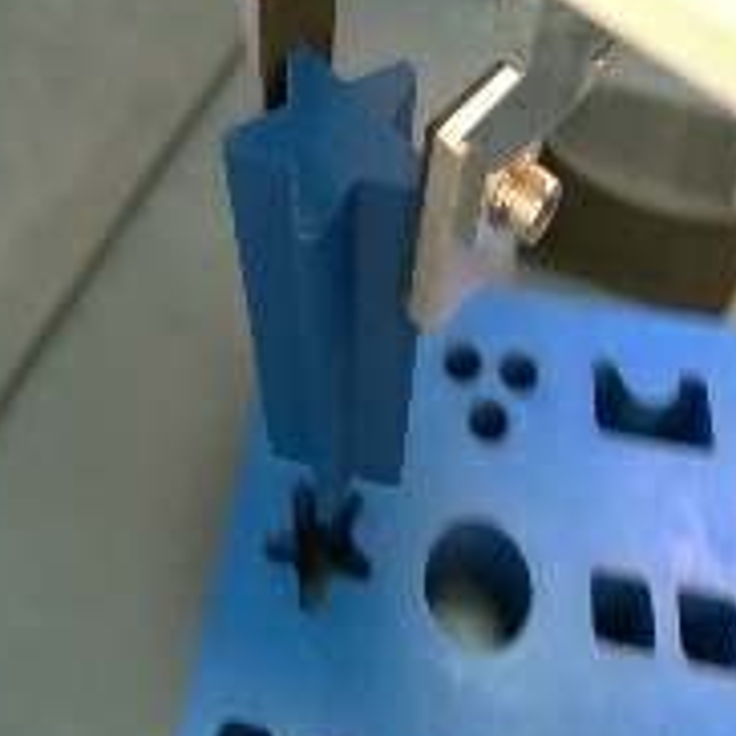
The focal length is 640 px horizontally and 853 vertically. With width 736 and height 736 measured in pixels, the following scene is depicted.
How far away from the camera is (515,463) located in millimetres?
285

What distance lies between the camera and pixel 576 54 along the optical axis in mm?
96

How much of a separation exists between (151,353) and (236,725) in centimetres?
18.9

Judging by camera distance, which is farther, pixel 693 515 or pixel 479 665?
pixel 693 515

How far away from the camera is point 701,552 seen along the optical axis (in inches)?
10.52

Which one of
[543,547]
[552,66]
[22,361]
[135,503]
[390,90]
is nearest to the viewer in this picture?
[552,66]

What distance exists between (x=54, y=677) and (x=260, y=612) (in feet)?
0.380

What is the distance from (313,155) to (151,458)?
0.253m

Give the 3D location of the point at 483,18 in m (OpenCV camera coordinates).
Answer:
(0.095, -0.217, 0.523)

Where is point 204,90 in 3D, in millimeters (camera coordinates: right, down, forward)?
(-126, -160, 473)

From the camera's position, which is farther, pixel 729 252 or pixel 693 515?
pixel 729 252

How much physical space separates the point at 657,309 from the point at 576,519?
6.33 inches

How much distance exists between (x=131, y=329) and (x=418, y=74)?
0.264 m

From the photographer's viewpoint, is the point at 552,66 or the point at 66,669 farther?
the point at 66,669

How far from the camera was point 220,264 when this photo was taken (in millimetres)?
404

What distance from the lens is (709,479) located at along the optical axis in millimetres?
282

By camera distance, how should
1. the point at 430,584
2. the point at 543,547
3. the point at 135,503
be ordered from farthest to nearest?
the point at 135,503, the point at 430,584, the point at 543,547

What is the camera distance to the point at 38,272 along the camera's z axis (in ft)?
1.225

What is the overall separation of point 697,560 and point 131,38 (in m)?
0.415

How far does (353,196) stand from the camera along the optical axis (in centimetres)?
12.4

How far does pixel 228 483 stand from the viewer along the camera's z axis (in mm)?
335

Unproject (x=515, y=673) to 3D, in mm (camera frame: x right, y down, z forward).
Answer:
(55, 86, 245)

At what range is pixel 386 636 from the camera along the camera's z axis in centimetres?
25.1
